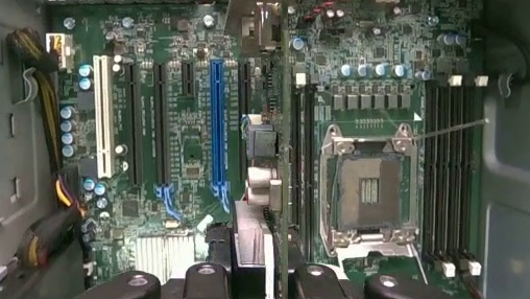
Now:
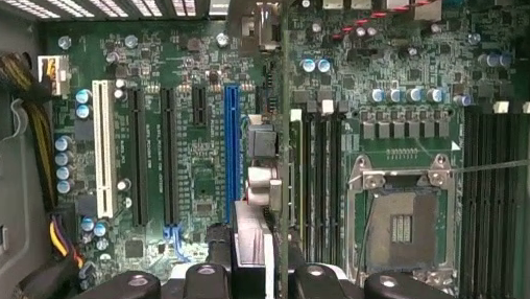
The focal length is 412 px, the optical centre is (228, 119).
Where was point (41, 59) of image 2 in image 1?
[48, 36]
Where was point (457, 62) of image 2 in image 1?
[418, 41]
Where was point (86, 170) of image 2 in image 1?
[87, 137]
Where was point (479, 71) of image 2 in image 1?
[438, 49]
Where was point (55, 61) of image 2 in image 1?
[61, 38]
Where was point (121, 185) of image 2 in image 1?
[119, 149]
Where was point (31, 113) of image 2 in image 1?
[40, 84]
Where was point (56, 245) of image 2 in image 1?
[62, 198]
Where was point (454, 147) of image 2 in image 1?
[416, 118]
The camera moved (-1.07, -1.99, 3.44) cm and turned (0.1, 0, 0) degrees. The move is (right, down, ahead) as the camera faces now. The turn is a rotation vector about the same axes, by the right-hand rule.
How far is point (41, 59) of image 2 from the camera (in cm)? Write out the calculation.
In image 1: (48, 36)
Lens distortion: small
Without the rotation = (48, 36) rotated by (-0.1, 0, 0) degrees = (48, 37)
Shift in y = 37 - 59 = -22 px
Pixels from centre = 37 - 119 = -82 px
Depth = (focal length * move down - pixels from centre * move ahead) / shift = (412 * (-1.99) - (-82) * 3.44) / (-22) = (-819.88 - (-282.08)) / (-22) = -537.8 / (-22) = 24.4 cm
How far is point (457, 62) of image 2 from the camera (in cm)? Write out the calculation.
In image 1: (418, 41)
Lens distortion: small
Without the rotation = (418, 41) rotated by (-0.1, 0, 0) degrees = (418, 42)
Shift in x = 418 - 457 = -39 px
Pixels from centre = 418 - 228 = 190 px
Depth = (focal length * move right - pixels from centre * move ahead) / shift = (412 * (-1.07) - 190 * 3.44) / (-39) = (-440.84 - 653.6) / (-39) = -1094.44 / (-39) = 28.1 cm
